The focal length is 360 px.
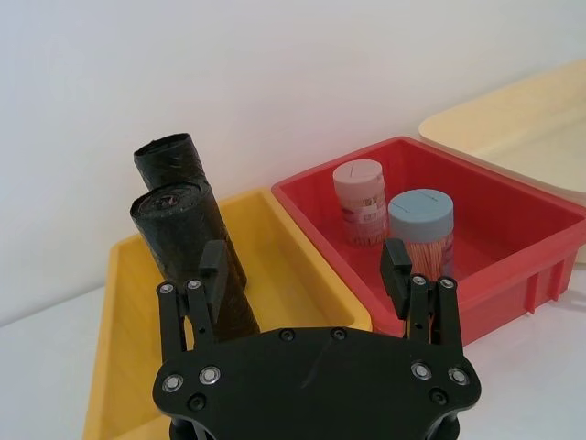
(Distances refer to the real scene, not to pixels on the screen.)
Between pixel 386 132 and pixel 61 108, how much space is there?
391 mm

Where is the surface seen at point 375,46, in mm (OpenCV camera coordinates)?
(105, -220, 451)

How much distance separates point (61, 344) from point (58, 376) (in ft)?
0.150

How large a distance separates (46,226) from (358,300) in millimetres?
356

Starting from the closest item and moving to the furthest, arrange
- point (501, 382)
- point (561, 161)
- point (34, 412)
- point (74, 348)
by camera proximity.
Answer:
point (501, 382), point (34, 412), point (74, 348), point (561, 161)

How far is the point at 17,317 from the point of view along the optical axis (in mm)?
437

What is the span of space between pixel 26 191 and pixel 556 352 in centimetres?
51.2

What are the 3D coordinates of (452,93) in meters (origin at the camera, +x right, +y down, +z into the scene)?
(0.238, -0.189, 0.531)

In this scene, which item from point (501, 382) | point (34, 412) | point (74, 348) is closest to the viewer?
point (501, 382)

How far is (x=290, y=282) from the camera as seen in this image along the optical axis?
39.9 centimetres

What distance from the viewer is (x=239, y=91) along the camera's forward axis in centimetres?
40.1

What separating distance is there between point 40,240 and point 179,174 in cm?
22.0

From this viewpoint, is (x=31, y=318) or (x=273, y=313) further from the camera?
(x=31, y=318)

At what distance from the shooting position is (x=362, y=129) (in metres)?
0.488

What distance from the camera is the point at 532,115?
0.556 metres

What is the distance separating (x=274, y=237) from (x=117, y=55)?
26.0cm

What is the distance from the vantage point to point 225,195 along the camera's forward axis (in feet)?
1.483

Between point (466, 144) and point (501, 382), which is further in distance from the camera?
point (466, 144)

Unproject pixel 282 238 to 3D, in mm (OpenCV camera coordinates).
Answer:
(-11, 19, 407)

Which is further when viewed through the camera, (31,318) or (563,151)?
(563,151)

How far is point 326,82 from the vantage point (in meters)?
0.441

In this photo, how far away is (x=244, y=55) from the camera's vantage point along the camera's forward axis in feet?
1.276

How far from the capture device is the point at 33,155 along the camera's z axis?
14.11 inches
